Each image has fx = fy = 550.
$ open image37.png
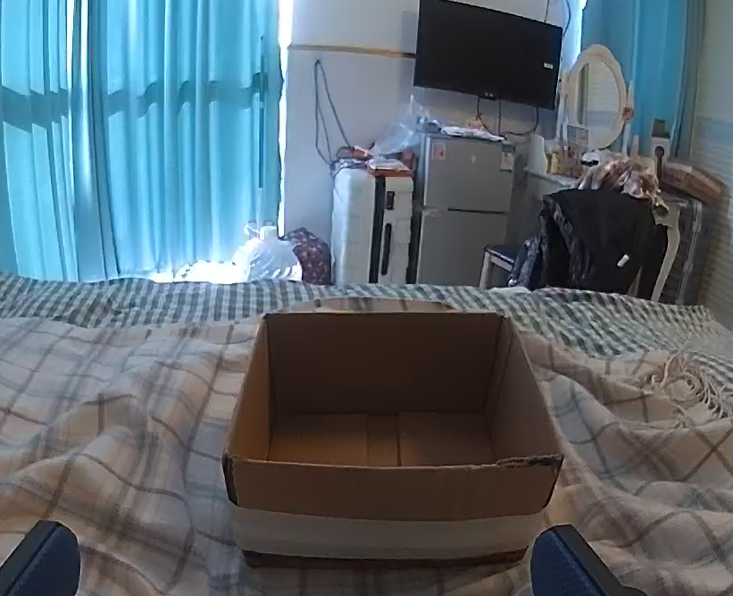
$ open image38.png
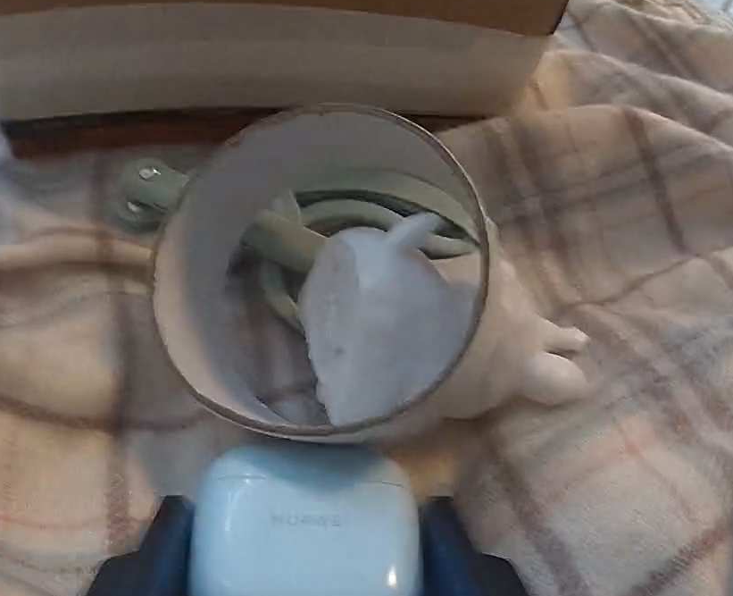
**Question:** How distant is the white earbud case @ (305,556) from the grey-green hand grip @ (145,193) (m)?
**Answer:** 0.12 meters

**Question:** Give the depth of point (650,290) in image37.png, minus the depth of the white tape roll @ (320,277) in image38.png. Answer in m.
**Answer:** 2.40 meters

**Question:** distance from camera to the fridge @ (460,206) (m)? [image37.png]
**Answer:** 2.25 meters

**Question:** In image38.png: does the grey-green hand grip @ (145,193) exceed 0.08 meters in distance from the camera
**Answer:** yep

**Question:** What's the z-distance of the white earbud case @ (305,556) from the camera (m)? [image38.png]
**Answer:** 0.09 meters

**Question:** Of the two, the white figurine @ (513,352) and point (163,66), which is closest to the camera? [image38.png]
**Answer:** the white figurine @ (513,352)

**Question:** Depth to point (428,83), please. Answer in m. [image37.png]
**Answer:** 2.36 meters

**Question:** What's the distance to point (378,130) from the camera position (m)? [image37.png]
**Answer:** 2.45 meters

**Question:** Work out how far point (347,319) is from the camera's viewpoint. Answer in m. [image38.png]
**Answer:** 0.13 meters

